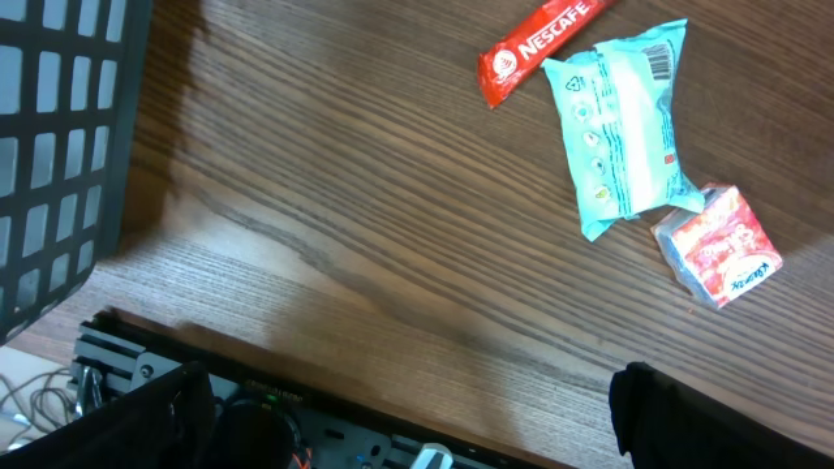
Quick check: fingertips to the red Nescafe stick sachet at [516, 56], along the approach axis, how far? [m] 0.219 metres from the fingertips.
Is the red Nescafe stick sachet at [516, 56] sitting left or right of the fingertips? Going by the photo, right.
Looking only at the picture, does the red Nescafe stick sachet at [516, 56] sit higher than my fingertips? Yes.
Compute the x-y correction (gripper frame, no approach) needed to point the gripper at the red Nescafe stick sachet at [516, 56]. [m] Move 0.062 metres to the right and 0.056 metres up.
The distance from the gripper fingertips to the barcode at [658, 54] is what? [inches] approx 9.8 inches
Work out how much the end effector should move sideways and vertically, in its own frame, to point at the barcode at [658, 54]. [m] Aligning the claw with the barcode at [658, 54] in the end effector's frame takes 0.141 metres to the right and 0.059 metres up.
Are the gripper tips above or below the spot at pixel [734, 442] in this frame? In the frame, the gripper tips are above the spot at pixel [734, 442].
